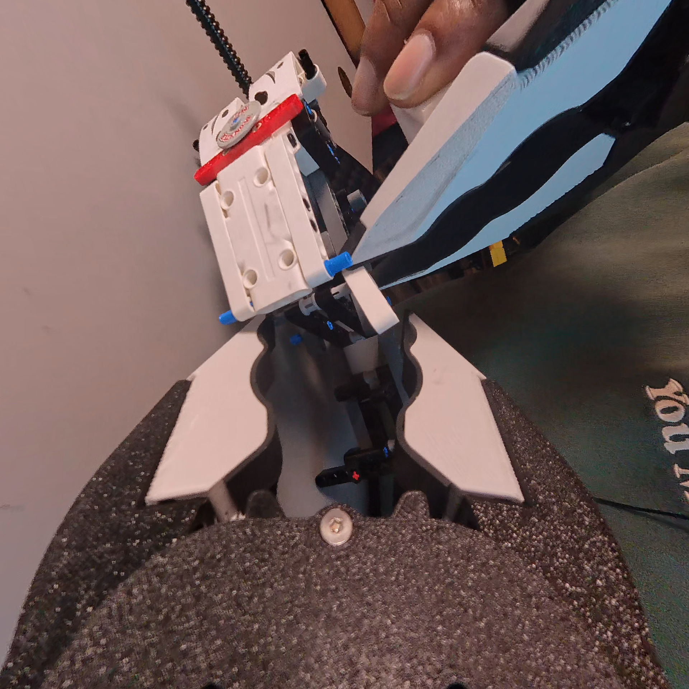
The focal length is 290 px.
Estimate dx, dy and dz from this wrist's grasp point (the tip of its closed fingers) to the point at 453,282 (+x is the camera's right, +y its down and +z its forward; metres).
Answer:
(0.106, -0.045, 0.128)

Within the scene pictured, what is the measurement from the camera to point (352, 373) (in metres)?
0.232

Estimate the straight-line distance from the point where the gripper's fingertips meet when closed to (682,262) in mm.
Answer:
210

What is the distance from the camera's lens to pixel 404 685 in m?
0.037

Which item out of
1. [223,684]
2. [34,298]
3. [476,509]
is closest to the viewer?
[223,684]

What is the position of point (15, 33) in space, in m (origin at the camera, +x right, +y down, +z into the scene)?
(-0.113, -0.106, 0.099)

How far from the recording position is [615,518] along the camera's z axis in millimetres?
156

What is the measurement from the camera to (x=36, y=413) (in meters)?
0.084

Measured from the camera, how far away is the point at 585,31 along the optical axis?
0.216 ft

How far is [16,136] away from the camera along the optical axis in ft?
0.306

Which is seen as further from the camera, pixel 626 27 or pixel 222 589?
pixel 626 27

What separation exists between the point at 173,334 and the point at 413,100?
0.393ft

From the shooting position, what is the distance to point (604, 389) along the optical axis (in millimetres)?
175

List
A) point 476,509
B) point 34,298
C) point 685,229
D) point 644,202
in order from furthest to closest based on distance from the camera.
point 644,202 → point 685,229 → point 34,298 → point 476,509

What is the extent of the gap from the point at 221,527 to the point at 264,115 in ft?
0.459

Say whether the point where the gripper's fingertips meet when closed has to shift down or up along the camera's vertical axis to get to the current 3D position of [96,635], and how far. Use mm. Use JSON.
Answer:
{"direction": "down", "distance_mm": 55}

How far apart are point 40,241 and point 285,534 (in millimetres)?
117

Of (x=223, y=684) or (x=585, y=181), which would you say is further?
(x=585, y=181)

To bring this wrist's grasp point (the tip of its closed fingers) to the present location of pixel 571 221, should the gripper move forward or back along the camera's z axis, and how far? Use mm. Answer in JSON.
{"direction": "forward", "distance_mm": 74}

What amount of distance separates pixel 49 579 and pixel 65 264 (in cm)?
9.3

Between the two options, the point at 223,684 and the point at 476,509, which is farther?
the point at 476,509

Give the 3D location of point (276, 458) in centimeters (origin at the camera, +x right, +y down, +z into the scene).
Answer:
(-1.7, 2.9, 7.3)

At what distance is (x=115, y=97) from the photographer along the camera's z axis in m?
0.122

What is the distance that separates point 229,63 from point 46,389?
0.506ft

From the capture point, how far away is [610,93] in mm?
98

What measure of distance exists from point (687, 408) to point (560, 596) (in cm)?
18.0

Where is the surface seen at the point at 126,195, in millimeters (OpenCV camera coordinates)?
(-89, -61, 118)
